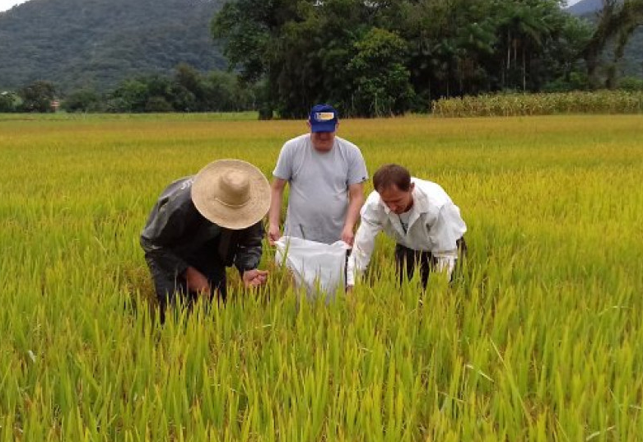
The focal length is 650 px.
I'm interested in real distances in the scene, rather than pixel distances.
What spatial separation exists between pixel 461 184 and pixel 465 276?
3098 millimetres

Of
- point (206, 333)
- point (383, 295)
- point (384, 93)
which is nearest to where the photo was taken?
point (206, 333)

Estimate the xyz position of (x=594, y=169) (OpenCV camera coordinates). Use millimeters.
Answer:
(3094, -578, 7317)

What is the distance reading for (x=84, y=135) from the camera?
18143 mm

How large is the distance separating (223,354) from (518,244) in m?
2.39

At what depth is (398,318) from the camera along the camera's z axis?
214 cm

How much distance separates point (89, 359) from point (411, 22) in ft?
122

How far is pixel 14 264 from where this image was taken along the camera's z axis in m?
3.05

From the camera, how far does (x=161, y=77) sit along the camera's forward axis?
6437cm

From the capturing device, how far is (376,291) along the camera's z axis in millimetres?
2529

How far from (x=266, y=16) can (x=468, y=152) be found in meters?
33.9

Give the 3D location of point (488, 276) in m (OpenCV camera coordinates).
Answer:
(0.75, 0.25, 2.90)

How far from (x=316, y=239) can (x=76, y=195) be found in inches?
113

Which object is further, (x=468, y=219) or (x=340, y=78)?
(x=340, y=78)

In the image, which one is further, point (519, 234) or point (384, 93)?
point (384, 93)

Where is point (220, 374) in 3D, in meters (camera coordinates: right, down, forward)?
(-0.28, 0.42, 1.76)

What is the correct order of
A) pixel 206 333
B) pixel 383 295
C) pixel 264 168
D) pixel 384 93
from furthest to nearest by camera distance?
pixel 384 93 → pixel 264 168 → pixel 383 295 → pixel 206 333

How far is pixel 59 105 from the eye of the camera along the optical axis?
67.3m

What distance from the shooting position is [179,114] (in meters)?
48.1

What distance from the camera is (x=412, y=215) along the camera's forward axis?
2906 mm

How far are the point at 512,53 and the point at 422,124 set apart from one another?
23.6 metres

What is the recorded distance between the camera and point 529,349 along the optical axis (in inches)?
73.7

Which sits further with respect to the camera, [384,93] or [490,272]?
[384,93]
